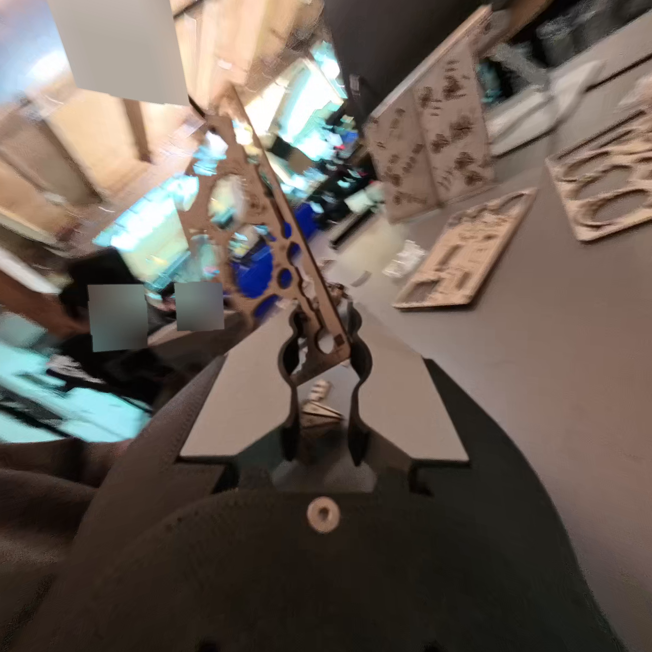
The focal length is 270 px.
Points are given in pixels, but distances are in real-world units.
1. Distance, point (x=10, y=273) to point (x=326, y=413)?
~216.3 centimeters
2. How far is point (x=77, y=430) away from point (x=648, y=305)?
~582.3 centimeters
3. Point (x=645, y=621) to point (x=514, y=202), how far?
~32.3 centimeters
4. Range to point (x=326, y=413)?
~23.6 centimeters
